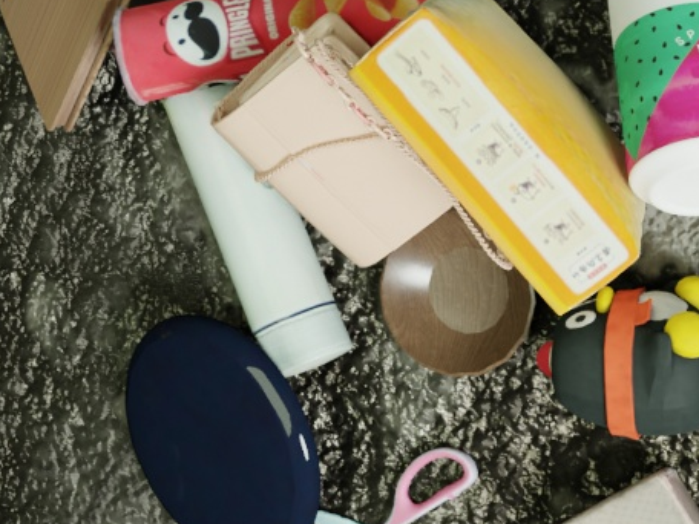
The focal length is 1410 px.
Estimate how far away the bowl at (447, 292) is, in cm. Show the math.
Edge pixels: (397, 248), (508, 358)
Physical span across the view: about 11.0 cm
Span in the image = sqrt((508 - 397)^2 + (358 - 248)^2) = 156 px
Distance from the camera = focal length * physical span / span in the image = 1410 * 11.0 / 156 = 99.4 cm
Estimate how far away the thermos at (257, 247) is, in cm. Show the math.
Edge pixels: (203, 86), (312, 370)
Physical span across the view: about 22.7 cm
Span in the image = sqrt((312 - 203)^2 + (370 - 86)^2) = 304 px
Distance from the camera = focal length * physical span / span in the image = 1410 * 22.7 / 304 = 105.3 cm
